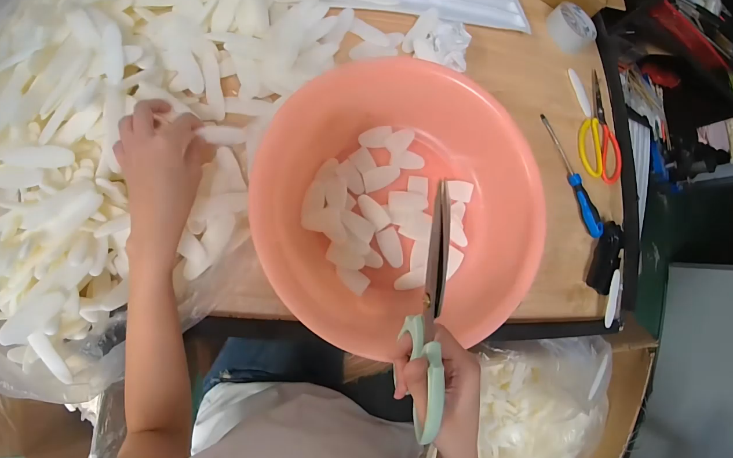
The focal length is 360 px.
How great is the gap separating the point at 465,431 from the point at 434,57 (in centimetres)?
42.9

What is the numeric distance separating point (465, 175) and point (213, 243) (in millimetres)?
306

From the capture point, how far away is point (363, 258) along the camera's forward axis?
15.78 inches

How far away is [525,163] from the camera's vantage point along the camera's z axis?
1.205ft

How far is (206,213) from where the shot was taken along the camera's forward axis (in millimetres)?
353

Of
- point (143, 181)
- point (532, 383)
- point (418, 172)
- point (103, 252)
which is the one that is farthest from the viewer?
point (532, 383)

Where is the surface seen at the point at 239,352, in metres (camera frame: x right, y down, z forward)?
(-0.183, 0.179, 0.476)

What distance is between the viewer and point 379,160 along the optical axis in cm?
43.0

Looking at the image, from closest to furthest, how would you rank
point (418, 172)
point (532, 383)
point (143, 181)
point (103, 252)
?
1. point (143, 181)
2. point (103, 252)
3. point (418, 172)
4. point (532, 383)

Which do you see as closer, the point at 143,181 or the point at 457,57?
the point at 143,181

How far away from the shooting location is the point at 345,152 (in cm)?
42.0

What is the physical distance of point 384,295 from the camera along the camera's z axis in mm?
416

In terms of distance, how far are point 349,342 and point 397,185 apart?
0.650ft

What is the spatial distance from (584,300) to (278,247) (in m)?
0.45

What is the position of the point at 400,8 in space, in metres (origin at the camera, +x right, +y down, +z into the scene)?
(0.059, -0.311, 0.434)

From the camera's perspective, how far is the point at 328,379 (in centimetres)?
45.0

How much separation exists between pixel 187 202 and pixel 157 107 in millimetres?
110

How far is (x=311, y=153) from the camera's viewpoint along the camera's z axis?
386mm

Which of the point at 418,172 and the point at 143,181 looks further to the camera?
the point at 418,172

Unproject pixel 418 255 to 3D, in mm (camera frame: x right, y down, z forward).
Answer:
(62, 31, 425)

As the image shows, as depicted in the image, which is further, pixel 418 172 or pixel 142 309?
pixel 418 172

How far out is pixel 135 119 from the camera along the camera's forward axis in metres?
0.26

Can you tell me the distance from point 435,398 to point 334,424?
7.14 inches
